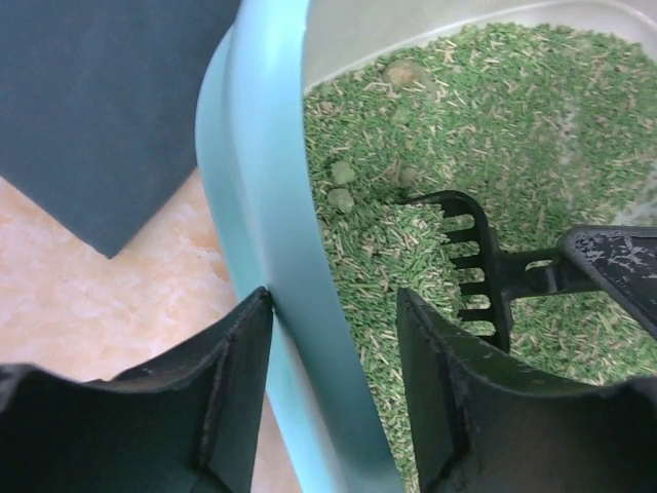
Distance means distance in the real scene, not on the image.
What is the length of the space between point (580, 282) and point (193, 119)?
0.226m

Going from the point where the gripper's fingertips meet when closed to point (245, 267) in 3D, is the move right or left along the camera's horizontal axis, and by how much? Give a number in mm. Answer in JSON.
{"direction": "left", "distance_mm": 38}

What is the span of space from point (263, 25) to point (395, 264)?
0.165m

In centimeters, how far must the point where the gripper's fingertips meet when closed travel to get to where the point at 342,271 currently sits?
8.8

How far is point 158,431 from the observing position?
53 mm

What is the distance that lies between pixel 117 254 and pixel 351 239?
0.485 feet

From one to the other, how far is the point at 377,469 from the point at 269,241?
75mm

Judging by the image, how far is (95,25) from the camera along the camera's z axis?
0.228 m

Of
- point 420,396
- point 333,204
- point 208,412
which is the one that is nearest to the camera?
point 208,412

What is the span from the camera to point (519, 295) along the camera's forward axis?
0.674 feet

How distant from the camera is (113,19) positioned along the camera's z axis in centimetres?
22.6

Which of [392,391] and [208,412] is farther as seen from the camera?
[392,391]

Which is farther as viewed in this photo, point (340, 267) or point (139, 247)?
point (139, 247)

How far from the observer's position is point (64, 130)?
0.234 meters

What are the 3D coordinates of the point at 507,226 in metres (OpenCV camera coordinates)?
(0.116, -0.014, 0.266)

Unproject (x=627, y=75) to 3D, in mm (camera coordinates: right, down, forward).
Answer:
(197, -115, 266)

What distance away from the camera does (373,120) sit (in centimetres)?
24.5

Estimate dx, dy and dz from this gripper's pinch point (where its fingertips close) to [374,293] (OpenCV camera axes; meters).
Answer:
(0.023, 0.008, 0.092)

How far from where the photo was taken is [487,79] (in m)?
0.255

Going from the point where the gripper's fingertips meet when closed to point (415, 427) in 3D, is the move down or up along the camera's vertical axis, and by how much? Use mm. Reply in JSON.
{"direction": "down", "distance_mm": 31}

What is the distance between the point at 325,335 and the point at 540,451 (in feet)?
0.231

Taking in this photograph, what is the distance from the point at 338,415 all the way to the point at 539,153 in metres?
0.230

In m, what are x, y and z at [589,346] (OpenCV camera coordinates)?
(0.171, 0.066, 0.265)

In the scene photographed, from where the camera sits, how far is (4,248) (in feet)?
0.843

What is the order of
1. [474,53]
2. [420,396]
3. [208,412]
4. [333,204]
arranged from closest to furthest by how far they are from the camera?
[208,412]
[420,396]
[333,204]
[474,53]

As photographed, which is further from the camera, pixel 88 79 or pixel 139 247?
pixel 139 247

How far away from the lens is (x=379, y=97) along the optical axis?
0.811ft
